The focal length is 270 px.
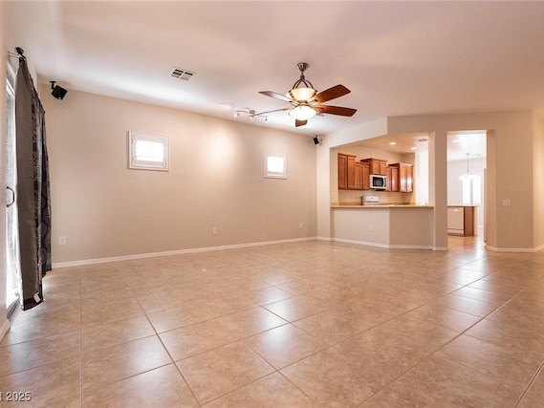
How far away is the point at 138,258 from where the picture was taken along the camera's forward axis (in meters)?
5.00

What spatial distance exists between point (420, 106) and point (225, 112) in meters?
3.82

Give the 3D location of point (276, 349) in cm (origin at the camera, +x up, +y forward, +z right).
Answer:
(-101, 186, 4)

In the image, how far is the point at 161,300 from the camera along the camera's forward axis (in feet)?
9.36

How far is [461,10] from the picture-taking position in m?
2.47

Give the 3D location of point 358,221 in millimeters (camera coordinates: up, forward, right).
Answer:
(-428, 6581, 2156)

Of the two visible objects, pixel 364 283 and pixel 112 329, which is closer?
pixel 112 329

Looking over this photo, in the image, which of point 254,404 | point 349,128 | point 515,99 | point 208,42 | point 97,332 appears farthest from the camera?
point 349,128

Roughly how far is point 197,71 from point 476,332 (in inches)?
168

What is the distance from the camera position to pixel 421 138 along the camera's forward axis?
6.73 meters

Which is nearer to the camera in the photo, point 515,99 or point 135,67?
point 135,67

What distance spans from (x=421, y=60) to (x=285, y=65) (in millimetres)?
1752

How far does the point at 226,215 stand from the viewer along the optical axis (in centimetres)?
603

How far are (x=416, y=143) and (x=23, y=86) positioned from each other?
818 cm

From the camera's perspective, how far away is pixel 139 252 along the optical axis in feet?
16.6

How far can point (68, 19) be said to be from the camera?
276 cm

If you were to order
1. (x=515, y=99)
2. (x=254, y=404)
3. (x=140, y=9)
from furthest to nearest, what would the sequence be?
(x=515, y=99), (x=140, y=9), (x=254, y=404)

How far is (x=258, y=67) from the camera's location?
11.9ft

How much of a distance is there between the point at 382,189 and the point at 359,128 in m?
2.79

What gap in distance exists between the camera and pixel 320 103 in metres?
3.69

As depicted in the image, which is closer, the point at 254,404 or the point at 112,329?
the point at 254,404

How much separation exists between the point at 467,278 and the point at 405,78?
9.65 feet

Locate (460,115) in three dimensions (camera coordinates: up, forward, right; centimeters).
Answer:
(185, 541, 393)
